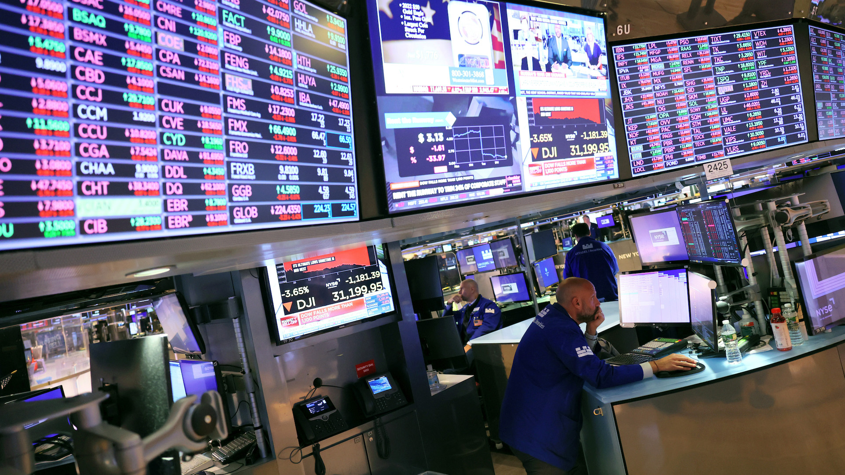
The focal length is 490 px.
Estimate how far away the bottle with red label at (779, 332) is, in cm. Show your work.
Endpoints: (774, 308), (785, 351)
Physical span ≈ 22.7 cm
Span in pixels = sqrt((785 - 774)^2 + (351 - 308)^2) = 44 px
Distance from the camera = focal length * physical span / span in pixels = 490 * 22.7 / 44 = 252.8 cm
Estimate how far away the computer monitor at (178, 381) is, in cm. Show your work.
Endpoints: (172, 360), (177, 400)
Physical span ≈ 25.0 cm
Span in pixels = sqrt((177 - 172)^2 + (400 - 360)^2) = 40 px
Distance from the camera = focal length * physical span / span in pixels = 490 * 25.0 / 40 = 306.2 cm
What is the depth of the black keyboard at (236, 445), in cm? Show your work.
Endpoints: (214, 459), (255, 435)
Physical span ≈ 28.0 cm
Span in pixels = sqrt((255 - 214)^2 + (459 - 435)^2) = 48 px
Distance from the camera = focal length * physical span / span in pixels = 490 * 28.0 / 48 = 285.8 cm
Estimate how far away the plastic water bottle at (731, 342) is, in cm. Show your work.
Endpoints: (724, 319), (736, 364)
Physical span ≈ 23.8 cm
Span in pixels = sqrt((736 - 724)^2 + (364 - 319)^2) = 47 px
Distance from the camera = focal length * physical span / span in pixels = 490 * 23.8 / 47 = 248.1 cm
